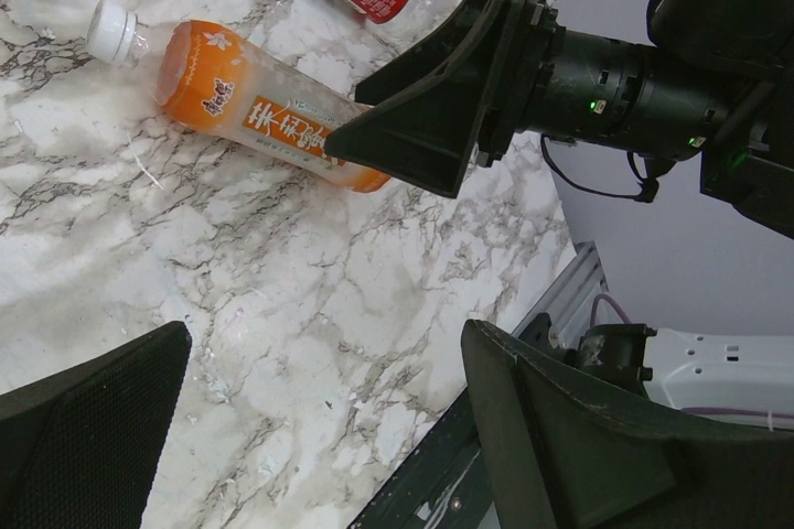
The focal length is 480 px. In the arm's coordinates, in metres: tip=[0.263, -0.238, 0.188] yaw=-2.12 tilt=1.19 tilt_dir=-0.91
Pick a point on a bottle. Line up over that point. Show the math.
Bottle: at (227, 88)
Where the gripper would land: (131, 342)
Offset right in the picture ≈ 0.023 m
Offset up in the picture ≈ 0.144 m
Picture right, in the arm's axes = (cos(yaw), sin(yaw)) = (cos(-2.12), sin(-2.12)) = (-0.522, -0.853)
Picture up, in the arm's axes = (-sin(yaw), cos(yaw)) = (0.853, -0.522)
Move = offset right × picture right + offset up × picture up = 0.023 × (-0.522, -0.853) + 0.144 × (0.853, -0.522) = (0.111, -0.095) m
Goal = tip + move = (0.263, -0.238) + (0.111, -0.095) = (0.374, -0.333) m
Length of the move = √(0.111² + (-0.095)²) = 0.146 m
Lined up to begin with (within 0.02 m)? 0.146 ≥ 0.02, so no
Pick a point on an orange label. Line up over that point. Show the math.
Orange label: at (269, 120)
Where the gripper would land: (131, 342)
Offset right in the picture ≈ 0.056 m
Offset up in the picture ≈ 0.137 m
Picture right, in the arm's axes = (cos(yaw), sin(yaw)) = (cos(-2.12), sin(-2.12)) = (-0.522, -0.853)
Picture up, in the arm's axes = (-sin(yaw), cos(yaw)) = (0.853, -0.522)
Move = offset right × picture right + offset up × picture up = 0.056 × (-0.522, -0.853) + 0.137 × (0.853, -0.522) = (0.088, -0.119) m
Goal = tip + move = (0.263, -0.238) + (0.088, -0.119) = (0.351, -0.357) m
Length of the move = √(0.088² + (-0.119)²) = 0.148 m
Lined up to begin with (within 0.02 m)? 0.148 ≥ 0.02, so no
